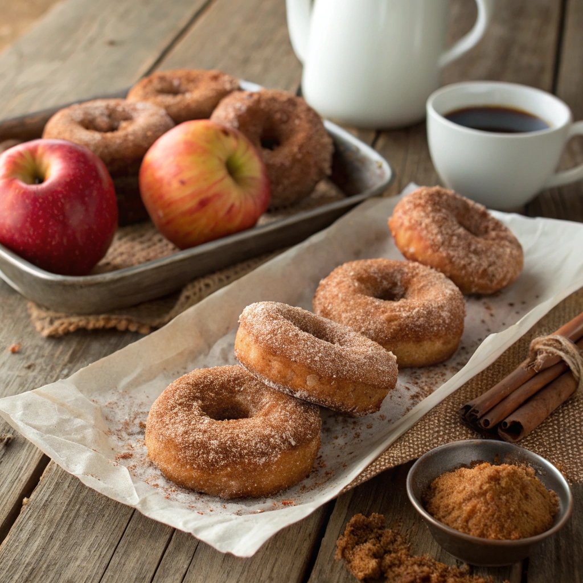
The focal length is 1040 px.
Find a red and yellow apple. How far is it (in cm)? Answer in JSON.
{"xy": [203, 183], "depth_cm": 61.2}
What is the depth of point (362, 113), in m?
0.771
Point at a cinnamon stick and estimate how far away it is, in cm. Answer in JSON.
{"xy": [537, 409], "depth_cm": 50.0}
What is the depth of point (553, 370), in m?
0.518
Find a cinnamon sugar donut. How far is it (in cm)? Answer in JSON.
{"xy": [232, 434], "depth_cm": 46.2}
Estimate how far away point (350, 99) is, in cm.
76.0
